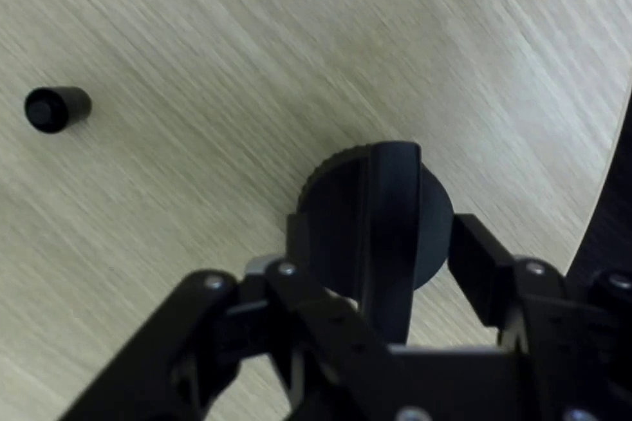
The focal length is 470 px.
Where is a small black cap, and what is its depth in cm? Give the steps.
Pixel: (58, 104)
Opposite edges: (25, 110), (90, 110)
Size in the image = 90 - 25 = 65 px
Actual size ~ 2.6 cm
Depth = focal length * actual size / size in the image = 470 * 2.6 / 65 = 18.8 cm
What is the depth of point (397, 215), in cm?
15.9
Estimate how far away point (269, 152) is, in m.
0.211
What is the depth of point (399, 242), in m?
0.161
